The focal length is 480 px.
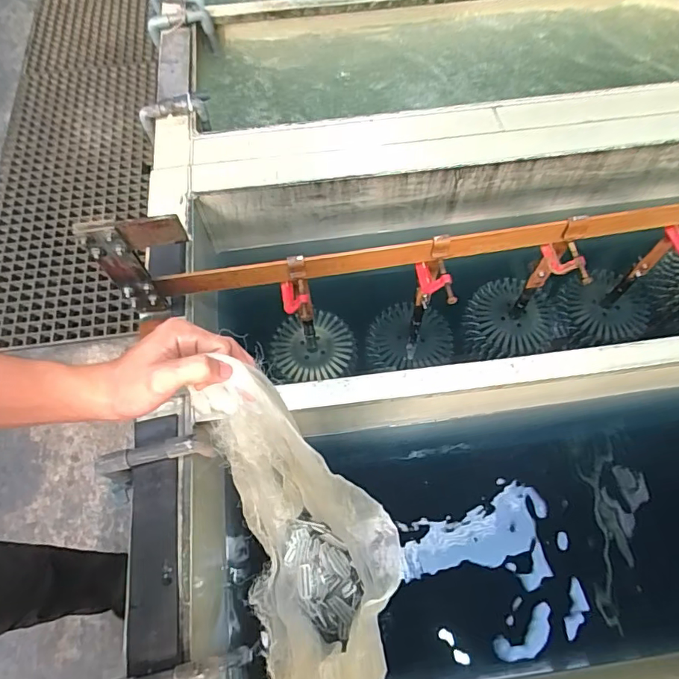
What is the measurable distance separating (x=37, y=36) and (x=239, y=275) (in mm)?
1955

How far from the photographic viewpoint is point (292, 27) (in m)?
1.44

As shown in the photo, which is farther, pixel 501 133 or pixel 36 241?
pixel 36 241

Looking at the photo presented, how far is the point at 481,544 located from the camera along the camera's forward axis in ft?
3.32

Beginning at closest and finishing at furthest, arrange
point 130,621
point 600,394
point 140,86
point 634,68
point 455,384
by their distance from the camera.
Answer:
point 130,621
point 455,384
point 600,394
point 634,68
point 140,86

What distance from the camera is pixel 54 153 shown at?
1830 mm

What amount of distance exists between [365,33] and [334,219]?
65.0cm

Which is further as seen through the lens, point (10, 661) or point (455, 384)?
point (10, 661)

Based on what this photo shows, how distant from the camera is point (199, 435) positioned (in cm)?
80.8

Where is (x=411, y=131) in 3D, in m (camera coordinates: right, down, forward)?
(0.171, -0.494, 1.150)

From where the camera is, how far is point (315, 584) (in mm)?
922

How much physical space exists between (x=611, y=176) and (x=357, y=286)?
0.72 m

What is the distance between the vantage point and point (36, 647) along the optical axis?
1082mm

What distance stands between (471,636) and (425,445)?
47.1cm

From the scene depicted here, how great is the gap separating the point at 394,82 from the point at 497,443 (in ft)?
3.38

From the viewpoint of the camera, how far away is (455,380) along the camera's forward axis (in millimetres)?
869

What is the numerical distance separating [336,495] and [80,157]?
5.908 ft

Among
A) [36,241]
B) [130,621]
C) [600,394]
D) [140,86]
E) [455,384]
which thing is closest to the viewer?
[130,621]

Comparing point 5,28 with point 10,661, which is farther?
point 5,28

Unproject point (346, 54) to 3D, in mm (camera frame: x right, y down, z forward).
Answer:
(21, -847, 1439)

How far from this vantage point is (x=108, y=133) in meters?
1.83

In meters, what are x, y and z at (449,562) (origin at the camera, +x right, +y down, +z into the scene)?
(0.228, 0.463, 1.003)

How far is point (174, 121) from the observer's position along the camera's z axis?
118.7 centimetres
